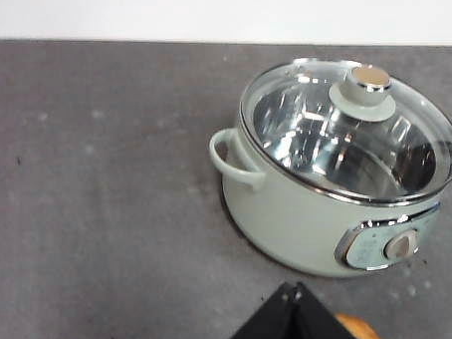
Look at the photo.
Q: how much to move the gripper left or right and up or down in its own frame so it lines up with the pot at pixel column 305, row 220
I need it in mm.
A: Right: 12 millimetres, then down: 90 millimetres.
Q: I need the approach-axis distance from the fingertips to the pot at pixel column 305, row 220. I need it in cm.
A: 27.8 centimetres.
